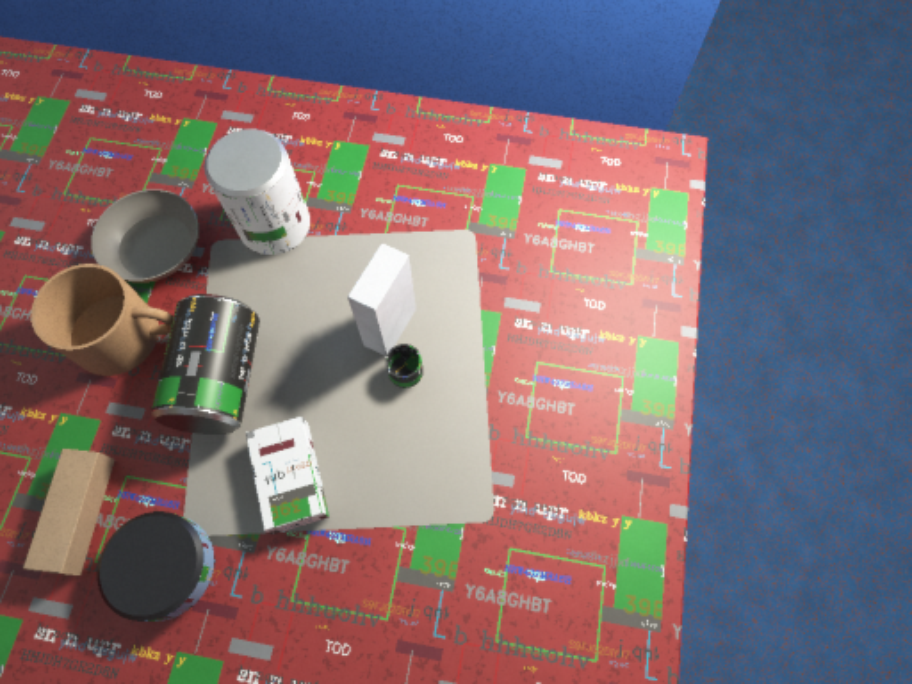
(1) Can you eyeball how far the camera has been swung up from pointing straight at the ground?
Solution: 22°
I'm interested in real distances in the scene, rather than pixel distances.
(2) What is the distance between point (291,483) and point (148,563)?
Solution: 12.6 centimeters
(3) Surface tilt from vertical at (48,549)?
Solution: 90°
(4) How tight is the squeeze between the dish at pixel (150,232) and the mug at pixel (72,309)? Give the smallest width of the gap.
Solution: 0.6 centimeters
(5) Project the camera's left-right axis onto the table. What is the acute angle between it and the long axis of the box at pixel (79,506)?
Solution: 84°
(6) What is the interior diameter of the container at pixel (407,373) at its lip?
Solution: 2.9 centimeters
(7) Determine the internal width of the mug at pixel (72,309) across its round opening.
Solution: 7.8 centimeters
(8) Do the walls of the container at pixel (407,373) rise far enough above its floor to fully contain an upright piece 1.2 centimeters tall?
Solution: yes
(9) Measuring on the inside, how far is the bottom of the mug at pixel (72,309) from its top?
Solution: 6.0 centimeters
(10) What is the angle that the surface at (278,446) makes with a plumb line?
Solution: 90°
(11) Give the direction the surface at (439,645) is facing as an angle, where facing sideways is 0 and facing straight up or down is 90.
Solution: 90°
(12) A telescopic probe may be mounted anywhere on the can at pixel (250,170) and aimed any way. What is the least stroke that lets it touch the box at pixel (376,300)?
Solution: 11.4 centimeters
